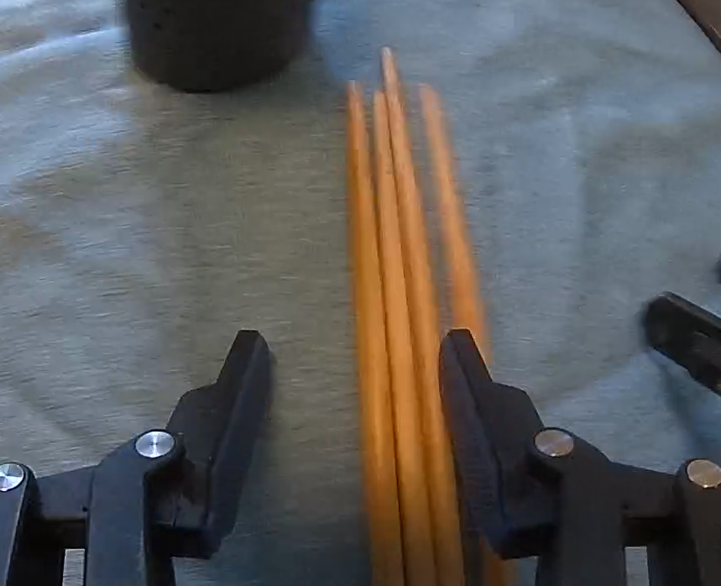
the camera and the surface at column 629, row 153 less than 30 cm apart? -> Yep.
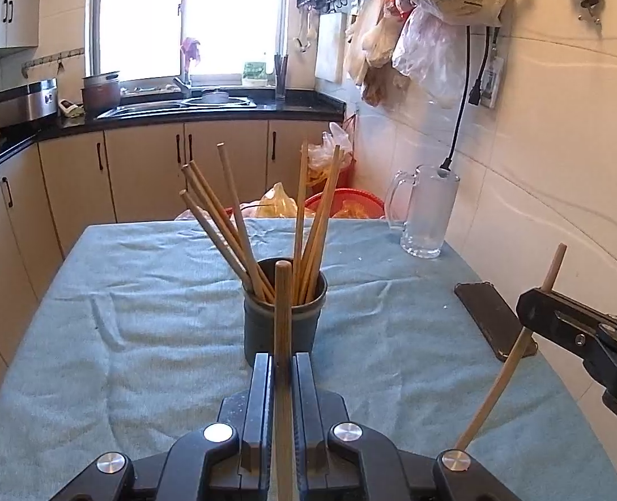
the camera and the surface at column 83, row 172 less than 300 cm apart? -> Yep.
